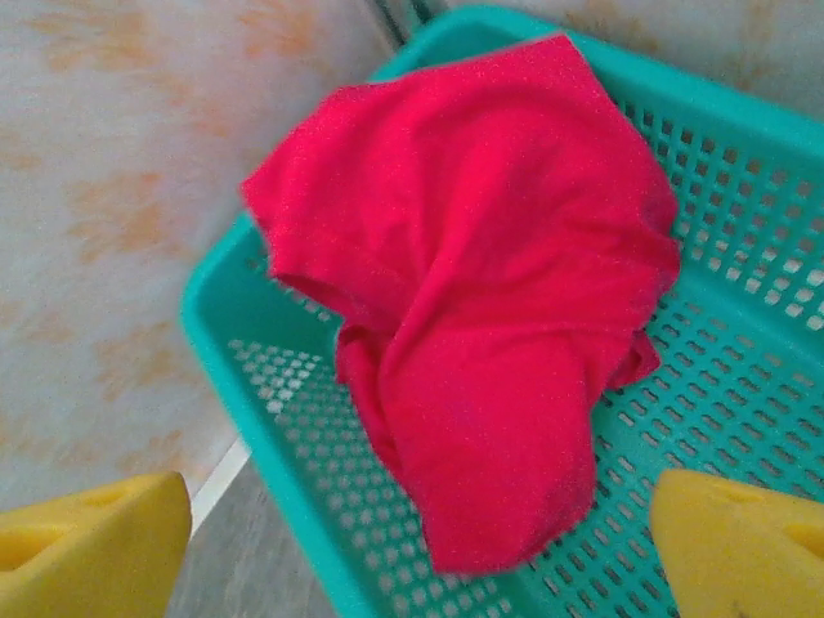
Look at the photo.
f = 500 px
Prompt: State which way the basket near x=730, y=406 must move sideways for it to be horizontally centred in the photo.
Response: Left.

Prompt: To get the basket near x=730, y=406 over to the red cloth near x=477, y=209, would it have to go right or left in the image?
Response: Left.

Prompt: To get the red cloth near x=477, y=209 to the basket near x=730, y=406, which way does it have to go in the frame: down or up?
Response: Down.

